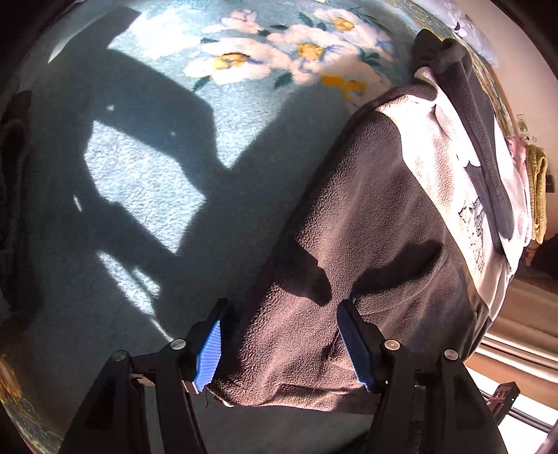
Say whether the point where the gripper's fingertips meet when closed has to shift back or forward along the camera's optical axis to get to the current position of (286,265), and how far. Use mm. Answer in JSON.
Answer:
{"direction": "back", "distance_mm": 26}

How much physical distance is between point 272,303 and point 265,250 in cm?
2.9

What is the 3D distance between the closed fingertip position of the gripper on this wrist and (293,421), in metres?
0.119

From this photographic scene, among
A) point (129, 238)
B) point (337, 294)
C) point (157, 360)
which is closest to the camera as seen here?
point (157, 360)

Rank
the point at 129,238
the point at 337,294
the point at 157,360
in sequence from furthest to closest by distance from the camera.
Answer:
1. the point at 337,294
2. the point at 129,238
3. the point at 157,360

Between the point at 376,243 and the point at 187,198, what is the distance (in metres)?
0.114

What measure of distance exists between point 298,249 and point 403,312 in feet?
0.376

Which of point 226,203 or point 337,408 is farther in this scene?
point 337,408

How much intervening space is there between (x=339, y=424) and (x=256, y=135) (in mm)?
260

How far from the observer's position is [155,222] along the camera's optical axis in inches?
3.80

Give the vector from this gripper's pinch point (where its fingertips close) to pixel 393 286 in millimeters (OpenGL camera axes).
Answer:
(79, 5, -3)

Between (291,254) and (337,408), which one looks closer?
(291,254)

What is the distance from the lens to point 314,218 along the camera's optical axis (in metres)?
0.104

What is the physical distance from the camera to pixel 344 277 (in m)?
0.122

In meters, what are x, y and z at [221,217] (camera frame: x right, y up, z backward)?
(-0.031, 0.014, -0.107)

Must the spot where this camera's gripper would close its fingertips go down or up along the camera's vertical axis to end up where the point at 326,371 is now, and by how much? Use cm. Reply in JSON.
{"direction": "down", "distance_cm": 5.4}

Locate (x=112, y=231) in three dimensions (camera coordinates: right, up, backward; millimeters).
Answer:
(-90, 7, -89)

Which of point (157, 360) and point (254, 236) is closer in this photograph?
point (157, 360)

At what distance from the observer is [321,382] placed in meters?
0.130

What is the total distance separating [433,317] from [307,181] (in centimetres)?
17.9

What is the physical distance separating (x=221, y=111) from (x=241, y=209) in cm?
5.8

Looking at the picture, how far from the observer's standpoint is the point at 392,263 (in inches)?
5.22

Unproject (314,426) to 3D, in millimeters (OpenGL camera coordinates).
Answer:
(31, -173, -147)

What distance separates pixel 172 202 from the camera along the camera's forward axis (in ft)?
0.323

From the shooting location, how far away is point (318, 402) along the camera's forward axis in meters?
0.131

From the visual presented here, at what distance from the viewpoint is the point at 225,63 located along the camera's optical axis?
0.095 metres

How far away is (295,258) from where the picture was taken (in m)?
0.105
